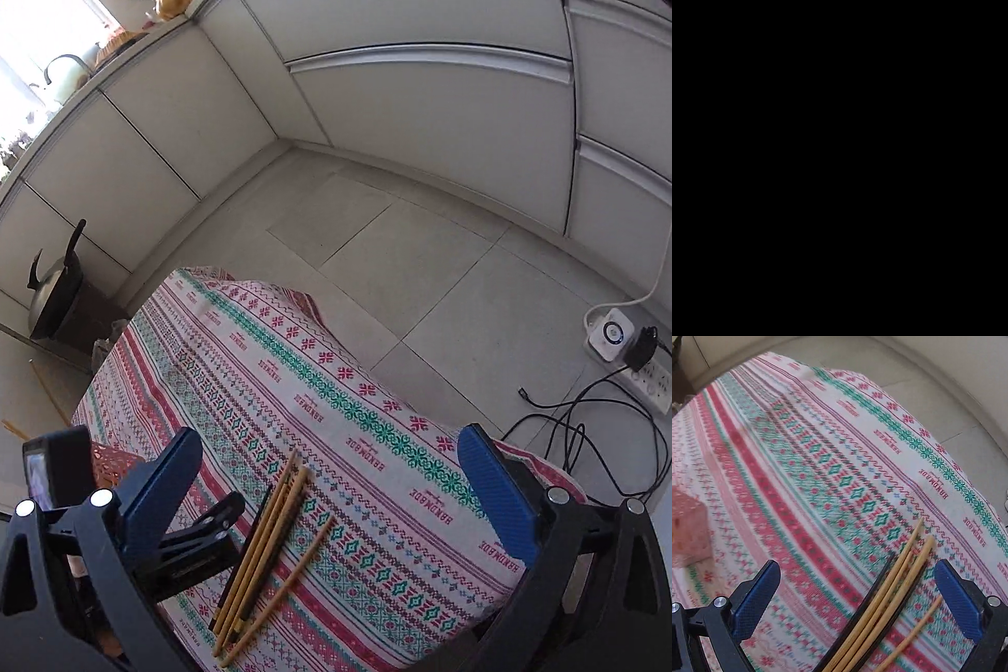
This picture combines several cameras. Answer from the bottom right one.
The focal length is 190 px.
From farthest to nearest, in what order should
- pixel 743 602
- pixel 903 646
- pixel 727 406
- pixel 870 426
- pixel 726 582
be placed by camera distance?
pixel 727 406 > pixel 870 426 > pixel 726 582 > pixel 903 646 > pixel 743 602

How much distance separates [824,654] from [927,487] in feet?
0.660

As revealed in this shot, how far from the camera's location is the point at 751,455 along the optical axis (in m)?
0.207

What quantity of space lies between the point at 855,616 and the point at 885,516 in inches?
3.88

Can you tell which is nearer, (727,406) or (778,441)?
(778,441)

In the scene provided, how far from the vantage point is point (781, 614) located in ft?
0.513

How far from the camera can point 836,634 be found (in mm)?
148

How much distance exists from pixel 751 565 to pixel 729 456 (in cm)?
13.9

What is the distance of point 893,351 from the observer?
0.668 meters

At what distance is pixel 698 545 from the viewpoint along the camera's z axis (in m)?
0.157

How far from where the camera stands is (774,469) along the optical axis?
0.201m

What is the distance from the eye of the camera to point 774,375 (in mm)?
250

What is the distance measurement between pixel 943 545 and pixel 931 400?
0.608 meters

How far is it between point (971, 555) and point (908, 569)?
0.243ft

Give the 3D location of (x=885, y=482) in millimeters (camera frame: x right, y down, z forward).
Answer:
(45, -22, 189)

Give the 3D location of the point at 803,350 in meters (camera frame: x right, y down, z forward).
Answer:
(-0.200, -0.751, 0.698)

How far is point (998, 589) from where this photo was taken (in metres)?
0.143

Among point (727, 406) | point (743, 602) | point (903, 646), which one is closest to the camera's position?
point (743, 602)

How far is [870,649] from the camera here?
14.0 cm

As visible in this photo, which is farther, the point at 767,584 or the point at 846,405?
the point at 846,405

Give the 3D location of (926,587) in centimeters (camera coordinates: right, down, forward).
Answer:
(8.1, 8.0, 15.5)

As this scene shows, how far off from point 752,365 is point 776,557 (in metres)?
0.364

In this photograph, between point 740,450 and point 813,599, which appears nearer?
point 813,599
